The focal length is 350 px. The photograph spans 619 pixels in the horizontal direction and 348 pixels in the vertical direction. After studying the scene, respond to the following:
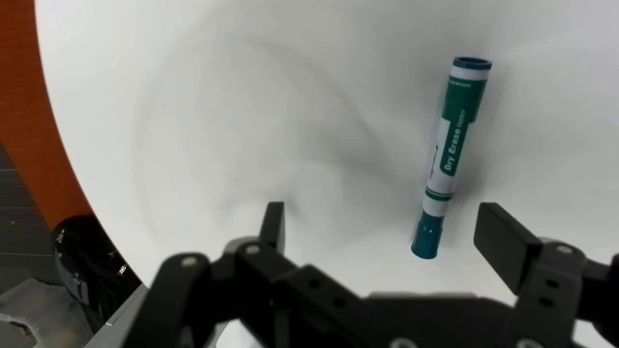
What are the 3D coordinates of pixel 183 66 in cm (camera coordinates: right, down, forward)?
(-8.6, -7.2, 23.7)

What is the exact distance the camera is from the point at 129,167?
0.291 meters

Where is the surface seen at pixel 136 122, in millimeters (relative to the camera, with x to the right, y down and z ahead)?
(-133, -39, 269)

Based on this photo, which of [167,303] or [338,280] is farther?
[338,280]

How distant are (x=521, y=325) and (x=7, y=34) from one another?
1604mm

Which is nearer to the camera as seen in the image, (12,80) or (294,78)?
(294,78)

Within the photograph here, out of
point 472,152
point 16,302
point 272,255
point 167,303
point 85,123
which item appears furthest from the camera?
point 16,302

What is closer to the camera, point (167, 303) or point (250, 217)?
point (167, 303)

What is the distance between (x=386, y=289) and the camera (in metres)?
0.279

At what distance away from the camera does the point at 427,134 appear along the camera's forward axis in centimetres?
21.6

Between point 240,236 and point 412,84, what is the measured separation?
0.179 meters

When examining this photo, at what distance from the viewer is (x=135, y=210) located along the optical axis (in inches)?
12.27

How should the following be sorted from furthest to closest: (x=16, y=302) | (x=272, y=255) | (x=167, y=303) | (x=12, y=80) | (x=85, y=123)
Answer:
(x=16, y=302) > (x=12, y=80) > (x=85, y=123) > (x=272, y=255) > (x=167, y=303)

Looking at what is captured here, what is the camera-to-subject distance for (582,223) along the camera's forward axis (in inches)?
8.54

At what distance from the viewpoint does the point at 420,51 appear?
0.196 m

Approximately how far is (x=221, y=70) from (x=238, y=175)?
0.076 metres

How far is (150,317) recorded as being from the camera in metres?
0.086

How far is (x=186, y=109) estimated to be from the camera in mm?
252

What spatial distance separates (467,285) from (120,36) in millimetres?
299

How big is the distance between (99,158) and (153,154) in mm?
56

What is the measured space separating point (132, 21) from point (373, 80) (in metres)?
0.162

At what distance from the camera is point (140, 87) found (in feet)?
0.834

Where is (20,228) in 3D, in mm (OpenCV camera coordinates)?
(-1386, 258, 1688)
